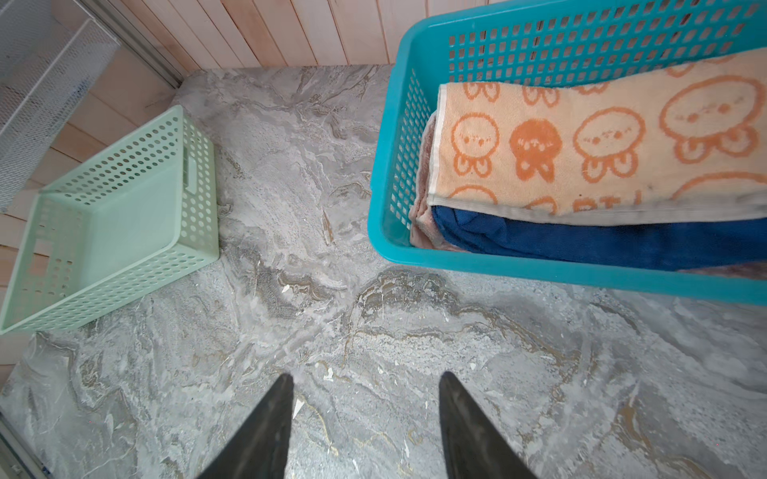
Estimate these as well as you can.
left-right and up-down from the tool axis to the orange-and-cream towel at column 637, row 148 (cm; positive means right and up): [24, 5]
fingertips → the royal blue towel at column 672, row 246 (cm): 27
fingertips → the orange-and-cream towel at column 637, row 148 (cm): 30
